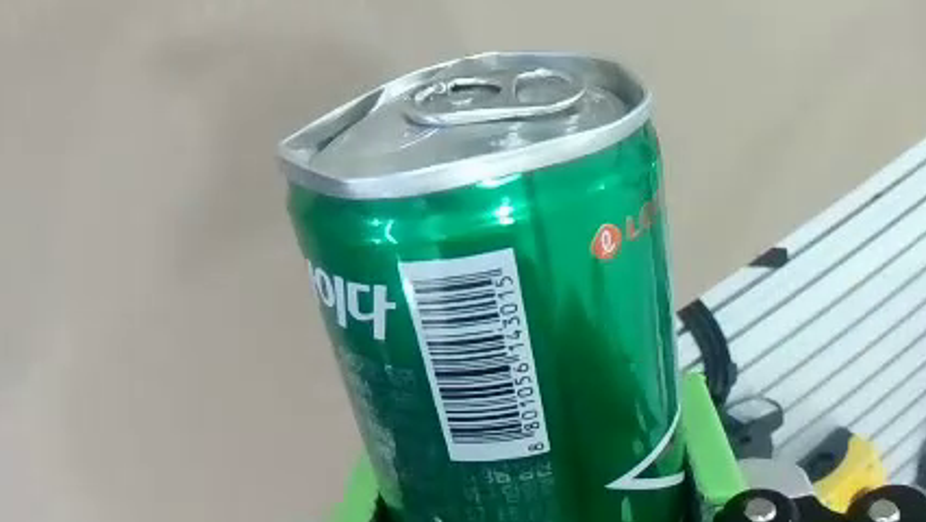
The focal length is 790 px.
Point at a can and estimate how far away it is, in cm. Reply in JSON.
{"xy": [496, 431], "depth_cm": 10.2}
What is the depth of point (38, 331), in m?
0.31
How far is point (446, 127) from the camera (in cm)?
9.8
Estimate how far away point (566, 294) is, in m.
0.10
